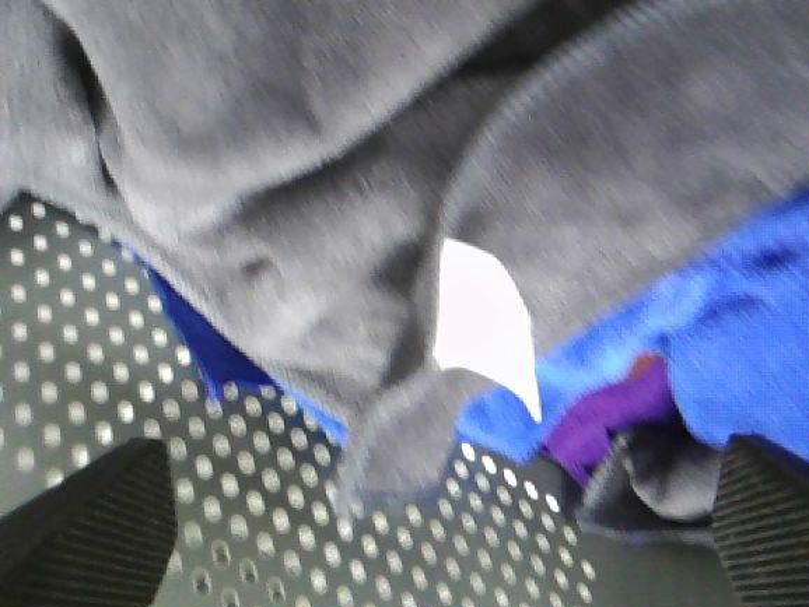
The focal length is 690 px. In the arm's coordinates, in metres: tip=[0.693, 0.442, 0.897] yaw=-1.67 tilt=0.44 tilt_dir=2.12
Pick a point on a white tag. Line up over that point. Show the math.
White tag: at (482, 320)
Spot straight below the gripper: (546, 265)
Gap right in the image ≈ -0.010 m
Gap up in the image ≈ -0.006 m
Image right, in the arm's axes = (cos(yaw), sin(yaw)) = (cos(-1.67), sin(-1.67)) = (-0.099, -0.995)
Image up, in the arm's axes = (-sin(yaw), cos(yaw)) = (0.995, -0.099)
Move = gap right · image right + gap up · image up = -0.010 · (-0.099, -0.995) + (-0.006) · (0.995, -0.099) = (-0.005, 0.011) m
Target = tip + move = (0.693, 0.442) + (-0.005, 0.011) = (0.688, 0.453) m
Distance to move = √((-0.005)² + 0.011²) = 0.012 m
Already lined up (within 0.02 m)? 0.012 < 0.02, so yes
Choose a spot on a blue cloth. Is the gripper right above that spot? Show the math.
Blue cloth: at (742, 350)
Spot straight below the gripper: (546, 265)
Gap right in the image ≈ 0.055 m
Gap up in the image ≈ -0.028 m
Image right, in the arm's axes = (cos(yaw), sin(yaw)) = (cos(-1.67), sin(-1.67)) = (-0.099, -0.995)
Image up, in the arm's axes = (-sin(yaw), cos(yaw)) = (0.995, -0.099)
Move = gap right · image right + gap up · image up = 0.055 · (-0.099, -0.995) + (-0.028) · (0.995, -0.099) = (-0.033, -0.052) m
Target = tip + move = (0.693, 0.442) + (-0.033, -0.052) = (0.660, 0.390) m
Distance to move = √((-0.033)² + (-0.052)²) = 0.062 m
Lined up (within 0.02 m)? 0.062 ≥ 0.02, so no
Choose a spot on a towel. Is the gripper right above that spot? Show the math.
Towel: at (282, 210)
Spot straight below the gripper: (546, 265)
Gap right in the image ≈ -0.068 m
Gap up in the image ≈ 0.009 m
Image right, in the arm's axes = (cos(yaw), sin(yaw)) = (cos(-1.67), sin(-1.67)) = (-0.099, -0.995)
Image up, in the arm's axes = (-sin(yaw), cos(yaw)) = (0.995, -0.099)
Move = gap right · image right + gap up · image up = -0.068 · (-0.099, -0.995) + 0.009 · (0.995, -0.099) = (0.016, 0.067) m
Target = tip + move = (0.693, 0.442) + (0.016, 0.067) = (0.709, 0.509) m
Distance to move = √(0.016² + 0.067²) = 0.069 m
Lined up (within 0.02 m)? 0.069 ≥ 0.02, so no
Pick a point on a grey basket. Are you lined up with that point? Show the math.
Grey basket: at (282, 547)
Spot straight below the gripper: (546, 265)
Gap right in the image ≈ -0.074 m
Gap up in the image ≈ -0.115 m
Image right, in the arm's axes = (cos(yaw), sin(yaw)) = (cos(-1.67), sin(-1.67)) = (-0.099, -0.995)
Image up, in the arm's axes = (-sin(yaw), cos(yaw)) = (0.995, -0.099)
Move = gap right · image right + gap up · image up = -0.074 · (-0.099, -0.995) + (-0.115) · (0.995, -0.099) = (-0.107, 0.085) m
Target = tip + move = (0.693, 0.442) + (-0.107, 0.085) = (0.586, 0.527) m
Distance to move = √((-0.107)² + 0.085²) = 0.137 m
Lined up (within 0.02 m)? 0.137 ≥ 0.02, so no
